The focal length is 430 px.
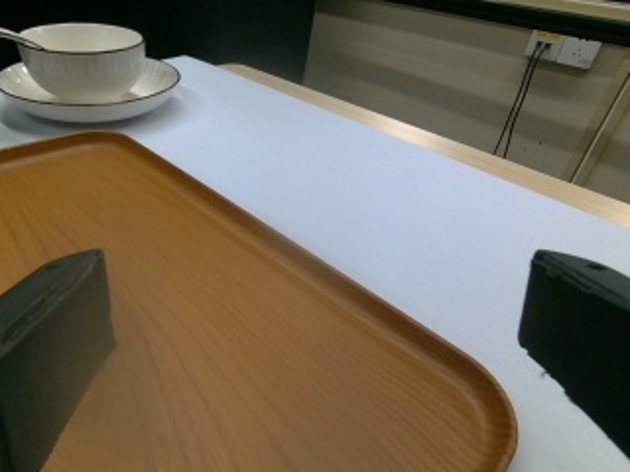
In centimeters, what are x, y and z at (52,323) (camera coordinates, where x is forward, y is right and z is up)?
(6.4, -4.1, -1.4)

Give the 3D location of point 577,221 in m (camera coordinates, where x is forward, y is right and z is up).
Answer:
(0.354, 0.205, 0.012)

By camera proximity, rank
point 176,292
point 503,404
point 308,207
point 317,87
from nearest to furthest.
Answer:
point 503,404 → point 176,292 → point 308,207 → point 317,87

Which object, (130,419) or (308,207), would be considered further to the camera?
(308,207)

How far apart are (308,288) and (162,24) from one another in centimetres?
91.0

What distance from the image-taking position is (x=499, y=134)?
1374 mm

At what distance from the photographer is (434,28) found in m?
1.353

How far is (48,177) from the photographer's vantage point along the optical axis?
304 mm

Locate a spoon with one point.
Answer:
(8, 36)

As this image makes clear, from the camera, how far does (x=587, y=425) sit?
201mm

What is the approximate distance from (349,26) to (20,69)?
1.309 meters

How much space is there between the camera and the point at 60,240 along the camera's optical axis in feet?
0.814

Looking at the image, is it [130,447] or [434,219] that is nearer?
[130,447]

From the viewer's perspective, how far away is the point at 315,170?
37.3 centimetres

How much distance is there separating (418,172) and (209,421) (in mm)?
292

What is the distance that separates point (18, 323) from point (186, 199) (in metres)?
0.253

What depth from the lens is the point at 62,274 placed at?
0.071m

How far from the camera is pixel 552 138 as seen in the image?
4.244 ft
